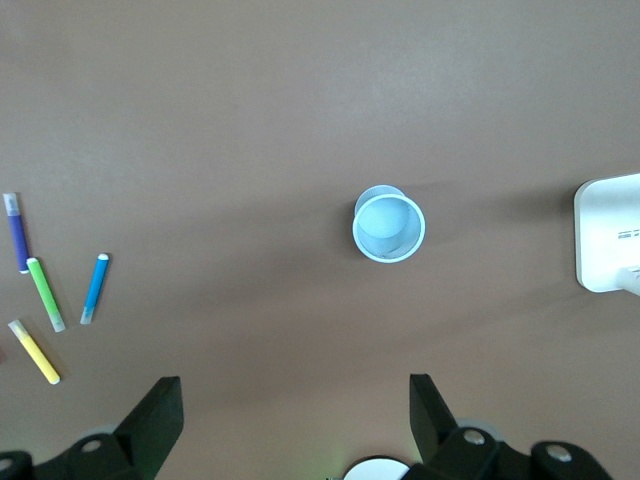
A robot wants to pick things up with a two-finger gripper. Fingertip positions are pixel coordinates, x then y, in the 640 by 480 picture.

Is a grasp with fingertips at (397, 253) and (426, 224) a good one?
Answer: No

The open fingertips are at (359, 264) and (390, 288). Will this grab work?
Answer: No

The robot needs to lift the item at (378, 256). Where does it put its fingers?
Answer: [[396, 225], [426, 252]]

